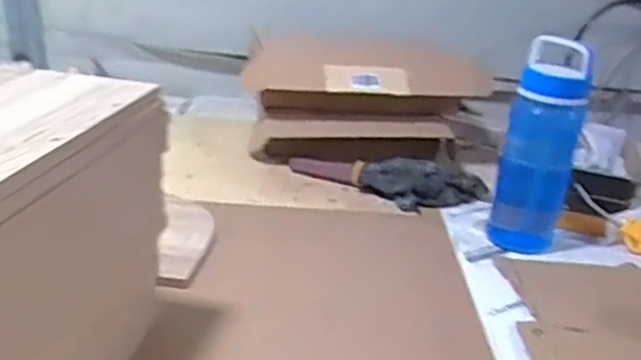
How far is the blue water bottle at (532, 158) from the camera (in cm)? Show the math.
Opposite edges: (567, 39), (514, 253)
Real size ≈ 32.4 cm
Size in pixels = √((567 - 514)² + (253 - 39)²) = 220 px
Focal length ≈ 690 px
Distance from the camera = focal length × real size / size in pixels = 690 × 32.4 / 220 = 101.6 cm
